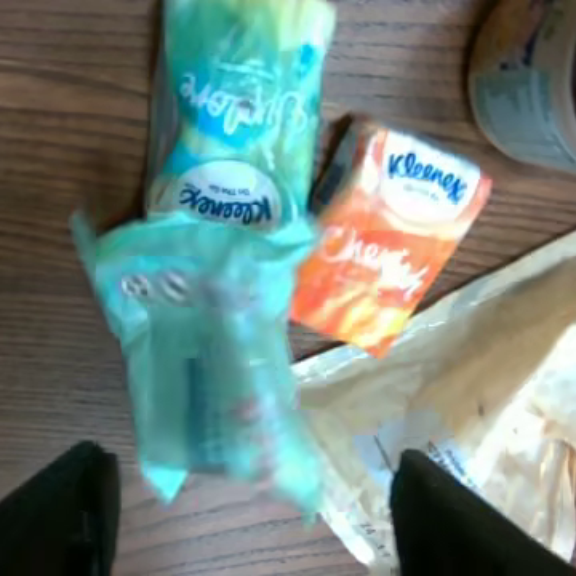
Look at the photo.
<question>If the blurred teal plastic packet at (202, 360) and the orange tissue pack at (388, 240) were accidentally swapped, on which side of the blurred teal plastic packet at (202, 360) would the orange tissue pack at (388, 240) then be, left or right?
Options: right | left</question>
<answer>left</answer>
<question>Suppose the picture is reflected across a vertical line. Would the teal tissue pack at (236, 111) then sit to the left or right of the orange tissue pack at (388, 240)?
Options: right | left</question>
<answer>right</answer>
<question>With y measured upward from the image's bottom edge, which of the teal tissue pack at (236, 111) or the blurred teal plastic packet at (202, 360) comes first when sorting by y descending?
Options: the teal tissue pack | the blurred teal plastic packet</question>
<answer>the teal tissue pack</answer>
